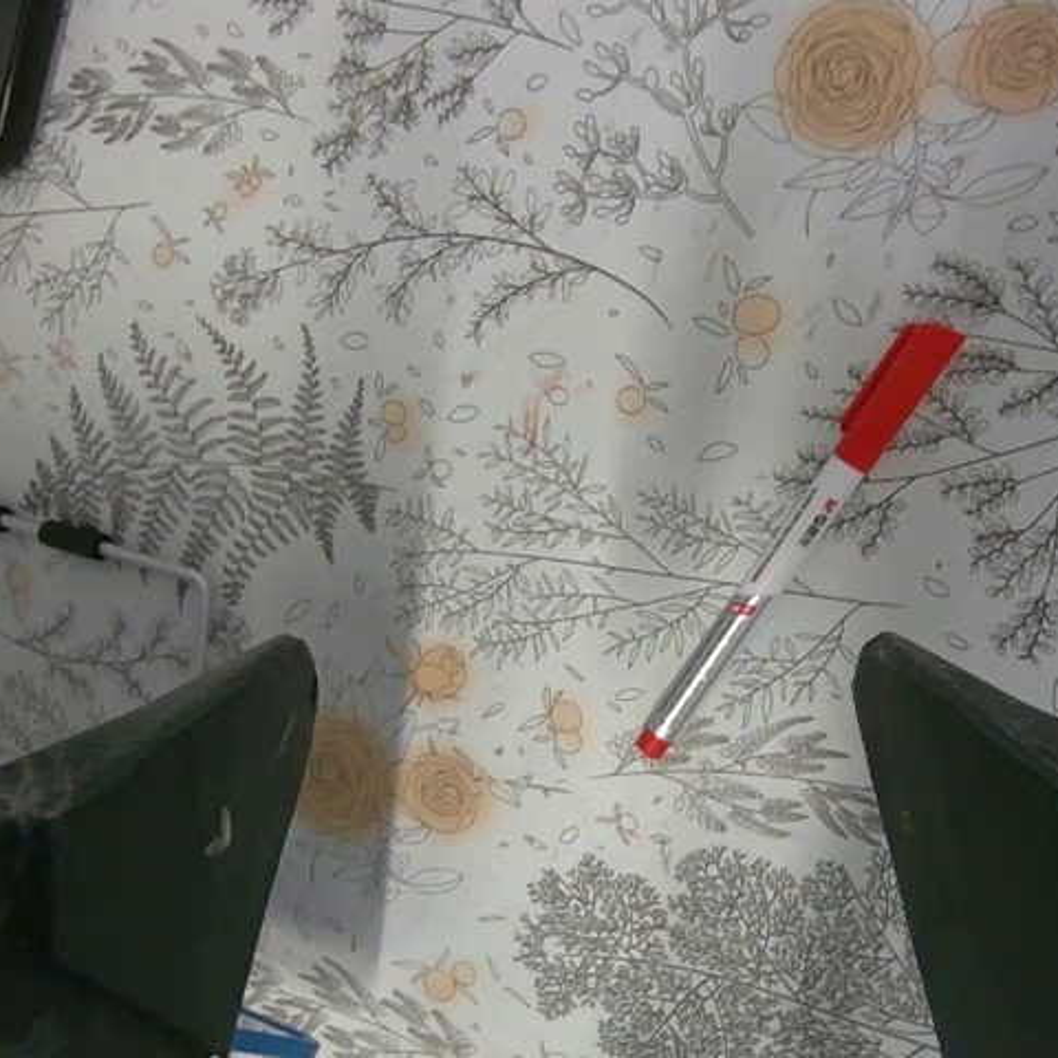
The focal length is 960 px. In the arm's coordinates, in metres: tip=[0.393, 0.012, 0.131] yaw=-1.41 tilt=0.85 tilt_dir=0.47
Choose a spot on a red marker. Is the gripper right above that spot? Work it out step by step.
Red marker: pixel (787, 545)
Going straight down, the gripper lands at: (740, 571)
Gap right in the picture ≈ 0.014 m
Gap up in the picture ≈ 0.008 m
Picture right, in the arm's axes = (cos(yaw), sin(yaw)) = (cos(-1.41), sin(-1.41)) = (0.160, -0.987)
Picture up, in the arm's axes = (-sin(yaw), cos(yaw)) = (0.987, 0.160)
Move = gap right × picture right + gap up × picture up = 0.014 × (0.160, -0.987) + 0.008 × (0.987, 0.160) = (0.010, -0.013) m
New position = tip + move = (0.393, 0.012) + (0.010, -0.013) = (0.403, -0.001) m
Distance to move = √(0.010² + (-0.013)²) = 0.016 m
Lined up (within 0.02 m)? 0.016 < 0.02, so yes
